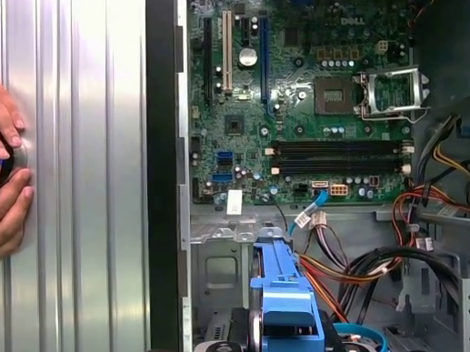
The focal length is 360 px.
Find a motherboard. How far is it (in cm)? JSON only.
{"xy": [280, 130], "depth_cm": 39.6}
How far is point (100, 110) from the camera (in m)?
0.410
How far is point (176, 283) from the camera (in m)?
0.238
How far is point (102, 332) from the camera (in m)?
0.408
